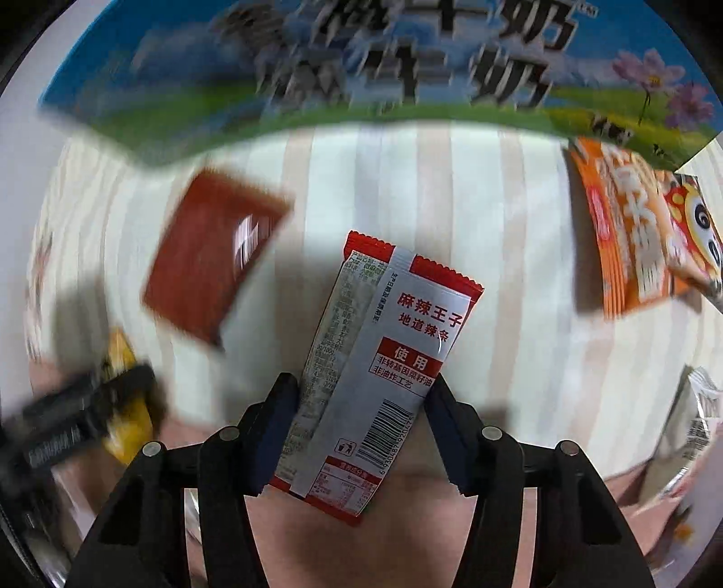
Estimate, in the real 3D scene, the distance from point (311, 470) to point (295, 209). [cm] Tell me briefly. The 3D distance between point (311, 470) and point (295, 209) comes to 11.0 cm.
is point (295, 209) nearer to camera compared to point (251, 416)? no
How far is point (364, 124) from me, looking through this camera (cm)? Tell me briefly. The camera sees point (364, 124) at a depth of 9.9 cm.
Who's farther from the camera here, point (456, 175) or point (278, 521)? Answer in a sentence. Between point (456, 175) and point (278, 521), the object deeper in the scene is point (278, 521).
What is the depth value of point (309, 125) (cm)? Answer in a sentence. Seen from the camera, point (309, 125) lies at a depth of 10.4 cm.
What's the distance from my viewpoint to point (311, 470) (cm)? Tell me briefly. The camera's distance to point (311, 470) comes out to 10.7 cm.
